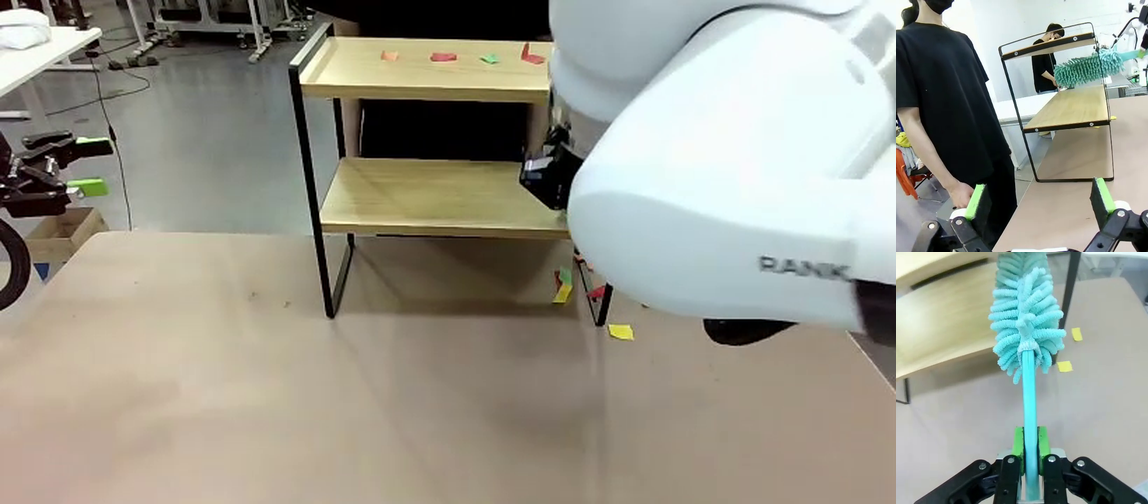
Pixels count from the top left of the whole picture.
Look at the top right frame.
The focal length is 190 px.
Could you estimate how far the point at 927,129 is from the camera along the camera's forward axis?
0.554 m

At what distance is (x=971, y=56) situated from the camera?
0.702 meters

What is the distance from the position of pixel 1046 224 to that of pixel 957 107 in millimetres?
432

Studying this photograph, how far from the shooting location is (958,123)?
1.917 ft

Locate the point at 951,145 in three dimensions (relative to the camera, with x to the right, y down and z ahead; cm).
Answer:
(-22.4, 6.2, 58.0)

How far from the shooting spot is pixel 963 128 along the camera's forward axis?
23.47 inches

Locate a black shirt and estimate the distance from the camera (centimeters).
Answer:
(936,94), 54.2 centimeters

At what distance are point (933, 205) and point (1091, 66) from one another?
2.160 m

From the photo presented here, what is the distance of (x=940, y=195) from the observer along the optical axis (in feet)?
6.923

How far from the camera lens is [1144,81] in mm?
1748

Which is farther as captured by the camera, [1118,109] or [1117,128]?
[1118,109]

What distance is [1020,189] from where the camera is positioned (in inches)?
73.92

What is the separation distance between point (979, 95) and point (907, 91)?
27.6 centimetres

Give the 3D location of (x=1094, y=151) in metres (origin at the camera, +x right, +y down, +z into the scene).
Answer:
(0.230, 0.078, 0.569)

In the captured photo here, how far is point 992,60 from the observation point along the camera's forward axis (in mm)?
2097

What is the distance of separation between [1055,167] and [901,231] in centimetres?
202.1

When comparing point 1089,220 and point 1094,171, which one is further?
point 1094,171

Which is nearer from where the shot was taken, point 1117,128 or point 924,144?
point 924,144
